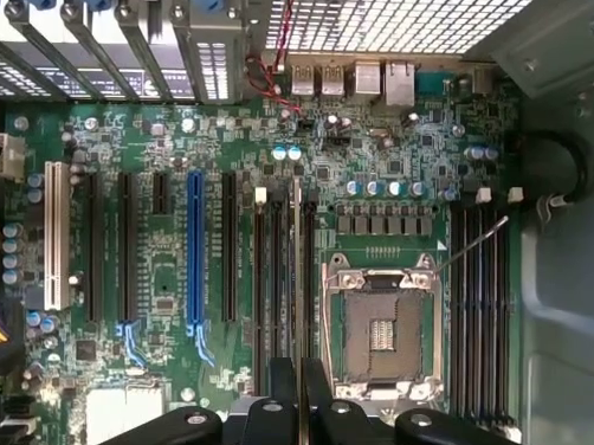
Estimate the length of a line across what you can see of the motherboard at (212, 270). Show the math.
True size ≈ 27.7 cm
Edge pixels: (5, 287), (452, 251)
Apparent size = sqrt((452 - 5)^2 + (287 - 251)^2) = 448 px
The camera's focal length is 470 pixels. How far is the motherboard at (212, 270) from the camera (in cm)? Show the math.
Distance = focal length * true size / apparent size = 470 * 27.7 / 448 = 29.1 cm
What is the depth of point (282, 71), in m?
0.265
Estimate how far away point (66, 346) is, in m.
0.282
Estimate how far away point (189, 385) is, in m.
0.286
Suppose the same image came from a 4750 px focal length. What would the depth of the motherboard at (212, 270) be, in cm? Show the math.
Distance = focal length * true size / apparent size = 4750 * 27.7 / 448 = 293.7 cm
